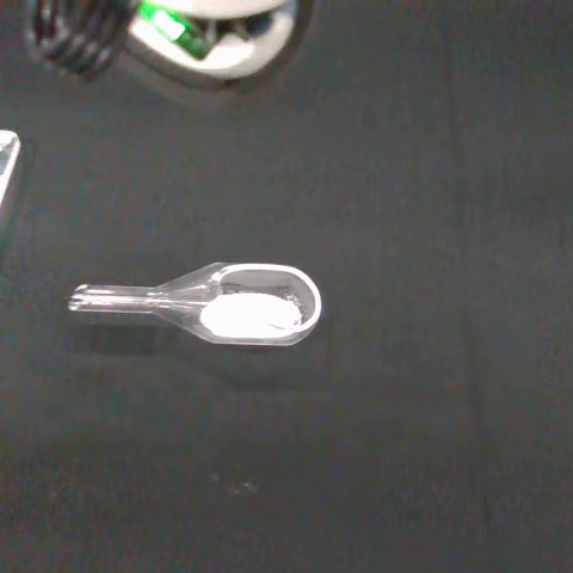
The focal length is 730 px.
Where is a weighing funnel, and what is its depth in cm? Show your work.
Position in the image: (245, 312)
Endpoints: (71, 298), (320, 306)
Apparent size = √((320 - 71)² + (306 - 298)²) = 249 px
Real size ≈ 10.7 cm
Distance from the camera = focal length · real size / apparent size = 730 · 10.7 / 249 = 31.4 cm
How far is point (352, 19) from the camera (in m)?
0.442
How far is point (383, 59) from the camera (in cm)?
42.7
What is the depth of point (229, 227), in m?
0.356
